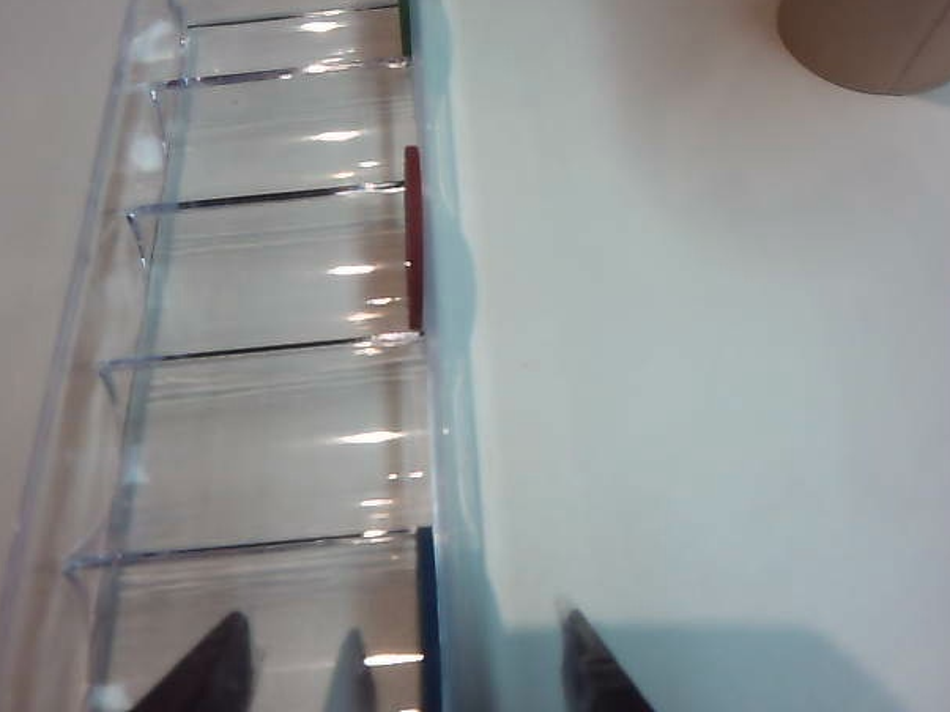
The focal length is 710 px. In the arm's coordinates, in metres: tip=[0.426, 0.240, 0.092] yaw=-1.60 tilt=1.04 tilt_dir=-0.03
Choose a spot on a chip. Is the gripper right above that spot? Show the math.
Chip: at (429, 619)
Spot straight below the gripper: (430, 641)
Error right in the image: about 0.000 m
Error up in the image: about 0.004 m
Image right, in the arm's axes = (cos(yaw), sin(yaw)) = (cos(-1.60), sin(-1.60)) = (-0.029, -1.000)
Image up, in the arm's axes = (-sin(yaw), cos(yaw)) = (1.000, -0.029)
Move = error right * image right + error up * image up = 0.000 * (-0.029, -1.000) + 0.004 * (1.000, -0.029) = (0.004, 0.000) m
Goal = tip + move = (0.426, 0.240) + (0.004, 0.000) = (0.430, 0.240) m
Distance to move = sqrt(0.004^2 + 0.000^2) = 0.004 m
Lined up (within 0.02 m)? 0.004 < 0.02, so yes
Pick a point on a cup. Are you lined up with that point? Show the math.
Cup: at (875, 21)
Spot straight below the gripper: (430, 641)
Error right in the image: about 0.106 m
Error up in the image: about 0.142 m
Image right, in the arm's axes = (cos(yaw), sin(yaw)) = (cos(-1.60), sin(-1.60)) = (-0.029, -1.000)
Image up, in the arm's axes = (-sin(yaw), cos(yaw)) = (1.000, -0.029)
Move = error right * image right + error up * image up = 0.106 * (-0.029, -1.000) + 0.142 * (1.000, -0.029) = (0.139, -0.110) m
Goal = tip + move = (0.426, 0.240) + (0.139, -0.110) = (0.565, 0.130) m
Distance to move = sqrt(0.139^2 + (-0.110)^2) = 0.177 m
Lined up (within 0.02 m)? 0.177 >= 0.02, so no
